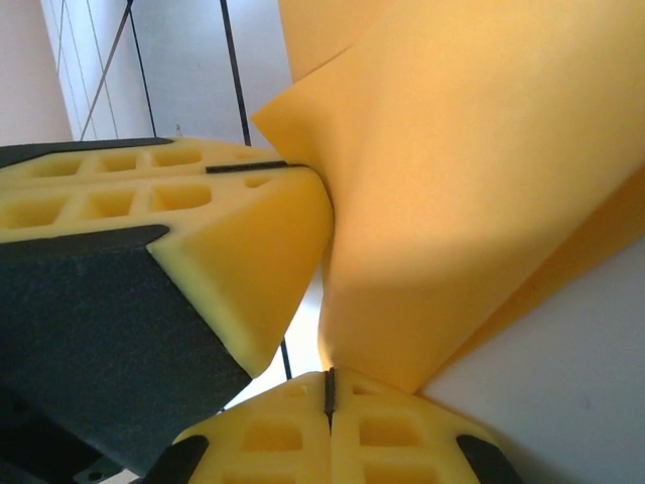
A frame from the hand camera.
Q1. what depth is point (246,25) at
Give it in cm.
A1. Maybe 10.4 cm.

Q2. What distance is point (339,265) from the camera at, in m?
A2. It's roughly 0.086 m from the lens.

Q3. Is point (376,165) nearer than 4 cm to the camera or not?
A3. no

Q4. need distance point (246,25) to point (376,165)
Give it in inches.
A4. ~2.5 in

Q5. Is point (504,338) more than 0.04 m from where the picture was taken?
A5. yes

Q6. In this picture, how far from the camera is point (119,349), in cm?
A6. Approximately 6.3 cm.

